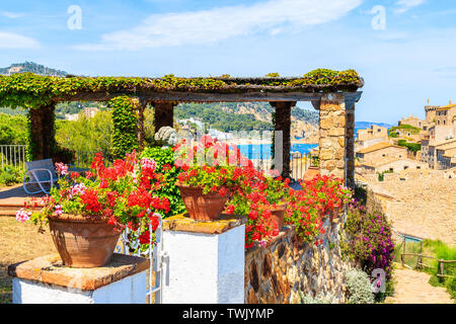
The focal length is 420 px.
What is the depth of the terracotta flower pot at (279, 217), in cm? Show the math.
Edges: (281, 204), (278, 230)
Physical span ~ 35.6 cm
Span in the image = sqrt((281 - 278)**2 + (230 - 204)**2) = 26 px
Distance = focal length * physical span / span in the image = 420 * 35.6 / 26 = 575.1 cm
